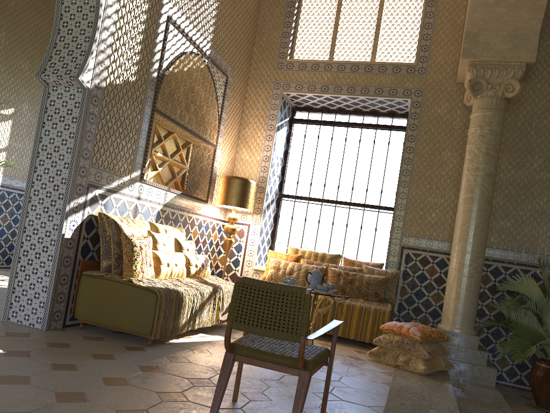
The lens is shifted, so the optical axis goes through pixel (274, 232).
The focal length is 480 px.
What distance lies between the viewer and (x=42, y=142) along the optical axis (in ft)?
20.3

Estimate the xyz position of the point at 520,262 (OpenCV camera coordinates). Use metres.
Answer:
(4.63, 0.55, 8.95)

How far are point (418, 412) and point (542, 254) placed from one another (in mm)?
5381

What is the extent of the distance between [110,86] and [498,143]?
258 inches

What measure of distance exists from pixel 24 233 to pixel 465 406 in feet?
20.4

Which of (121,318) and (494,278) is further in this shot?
(494,278)

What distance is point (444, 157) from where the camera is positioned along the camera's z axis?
9.52m

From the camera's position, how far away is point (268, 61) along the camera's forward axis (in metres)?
10.8

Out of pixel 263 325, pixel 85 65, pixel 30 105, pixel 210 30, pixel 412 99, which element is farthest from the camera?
pixel 30 105

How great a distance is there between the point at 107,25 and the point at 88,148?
1.64m

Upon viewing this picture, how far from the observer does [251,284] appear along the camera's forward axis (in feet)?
12.1

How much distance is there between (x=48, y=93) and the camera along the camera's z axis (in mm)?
6230

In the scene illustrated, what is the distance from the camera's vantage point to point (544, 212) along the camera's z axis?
891 cm

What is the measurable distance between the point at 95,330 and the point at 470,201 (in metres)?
6.50

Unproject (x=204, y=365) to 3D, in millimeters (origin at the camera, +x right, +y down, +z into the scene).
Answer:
(-823, 1540, 5543)

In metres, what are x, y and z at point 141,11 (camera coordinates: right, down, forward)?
(-1.94, -3.21, 6.90)

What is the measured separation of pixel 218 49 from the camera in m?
9.31

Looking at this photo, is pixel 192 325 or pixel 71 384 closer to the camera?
pixel 71 384

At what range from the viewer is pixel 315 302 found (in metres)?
7.09

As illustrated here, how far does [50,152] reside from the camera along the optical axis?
20.2ft

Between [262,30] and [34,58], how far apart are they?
5506 mm

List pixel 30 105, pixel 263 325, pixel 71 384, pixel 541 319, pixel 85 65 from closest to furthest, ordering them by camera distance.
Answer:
pixel 263 325 < pixel 71 384 < pixel 85 65 < pixel 541 319 < pixel 30 105
